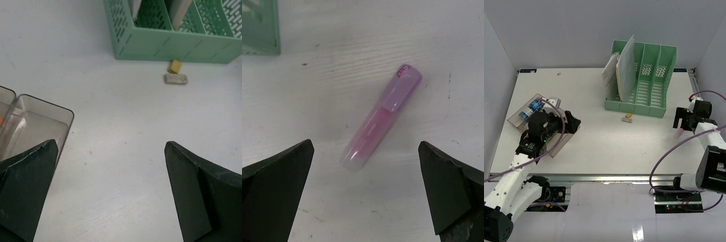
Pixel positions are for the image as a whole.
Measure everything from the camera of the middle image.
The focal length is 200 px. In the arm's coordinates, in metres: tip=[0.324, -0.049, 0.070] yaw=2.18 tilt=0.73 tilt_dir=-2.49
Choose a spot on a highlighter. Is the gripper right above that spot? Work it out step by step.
Highlighter: pixel (381, 118)
Going straight down, the gripper lands at: (369, 132)
Gap right in the picture ≈ 0.013 m
Gap up in the picture ≈ 0.014 m
Picture right, in the arm's axes = (cos(yaw), sin(yaw)) = (cos(2.18), sin(2.18)) = (-0.572, 0.820)
Picture up, in the arm's axes = (-sin(yaw), cos(yaw)) = (-0.820, -0.572)
Move = gap right * picture right + gap up * picture up = 0.013 * (-0.572, 0.820) + 0.014 * (-0.820, -0.572) = (-0.019, 0.003) m
Goal = tip + move = (0.324, -0.049) + (-0.019, 0.003) = (0.305, -0.046) m
Length of the move = sqrt((-0.019)^2 + 0.003^2) = 0.019 m
Lined up (within 0.02 m)? 0.019 < 0.02, so yes
